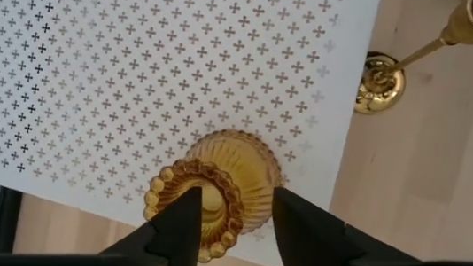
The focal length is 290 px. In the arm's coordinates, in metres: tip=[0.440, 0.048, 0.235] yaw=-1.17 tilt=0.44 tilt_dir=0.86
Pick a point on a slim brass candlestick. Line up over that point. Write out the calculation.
Slim brass candlestick: at (466, 30)
Where the gripper would land: (240, 195)
Offset right in the picture ≈ 0.111 m
Offset up in the picture ≈ 0.079 m
Picture right, in the arm's axes = (cos(yaw), sin(yaw)) = (cos(-1.17), sin(-1.17)) = (0.390, -0.921)
Picture up, in the arm's axes = (-sin(yaw), cos(yaw)) = (0.921, 0.390)
Move = offset right × picture right + offset up × picture up = 0.111 × (0.390, -0.921) + 0.079 × (0.921, 0.390) = (0.116, -0.071) m
Target = tip + move = (0.440, 0.048) + (0.116, -0.071) = (0.556, -0.023) m
Distance to move = √(0.116² + (-0.071)²) = 0.136 m
Already lined up (within 0.02 m)? 0.136 ≥ 0.02, so no
